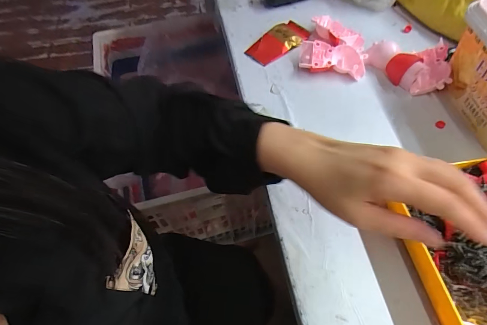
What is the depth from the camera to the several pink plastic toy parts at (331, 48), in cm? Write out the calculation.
Edges: (301, 45), (365, 57)
True span across the line of sight ≈ 11.2 cm
Span in the image = √((365 − 301)² + (57 − 45)²) = 65 px
Focal length ≈ 300 px
Distance = focal length × true span ÷ span in the image = 300 × 11.2 ÷ 65 = 51.7 cm
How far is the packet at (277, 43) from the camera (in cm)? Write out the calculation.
Edges: (250, 58), (301, 26)
True span across the line of sight ≈ 10.6 cm
Span in the image = √((301 − 250)² + (58 − 26)²) = 60 px
Distance = focal length × true span ÷ span in the image = 300 × 10.6 ÷ 60 = 53.0 cm
